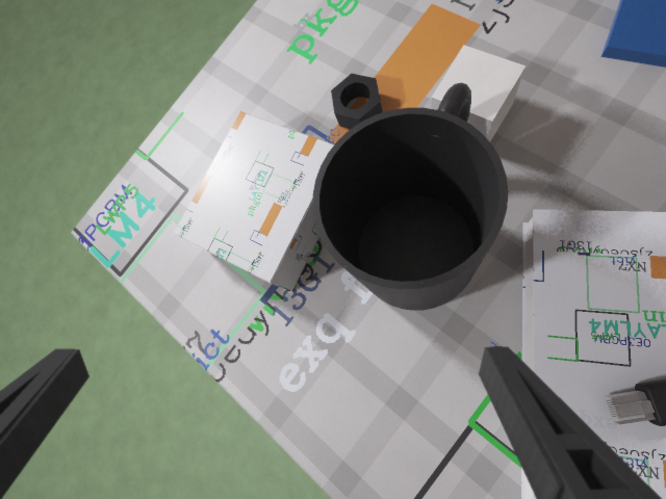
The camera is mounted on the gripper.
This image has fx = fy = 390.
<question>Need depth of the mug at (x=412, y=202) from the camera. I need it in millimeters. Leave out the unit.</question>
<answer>257</answer>
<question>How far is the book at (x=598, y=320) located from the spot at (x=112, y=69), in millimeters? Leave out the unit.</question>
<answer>2011</answer>
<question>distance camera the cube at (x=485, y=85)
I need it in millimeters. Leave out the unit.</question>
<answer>227</answer>
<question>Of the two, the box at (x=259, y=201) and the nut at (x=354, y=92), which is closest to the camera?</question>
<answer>box</answer>
